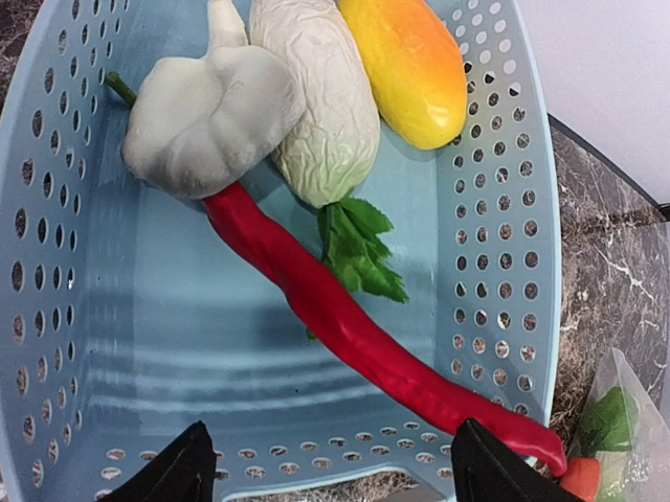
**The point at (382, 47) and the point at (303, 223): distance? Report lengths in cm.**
10.0 cm.

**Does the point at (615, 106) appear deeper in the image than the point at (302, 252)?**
Yes.

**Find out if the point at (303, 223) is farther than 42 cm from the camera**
No.

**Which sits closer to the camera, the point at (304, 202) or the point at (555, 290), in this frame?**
The point at (555, 290).

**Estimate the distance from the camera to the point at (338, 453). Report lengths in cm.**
14.6 cm.

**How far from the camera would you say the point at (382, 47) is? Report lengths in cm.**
16.1 cm.

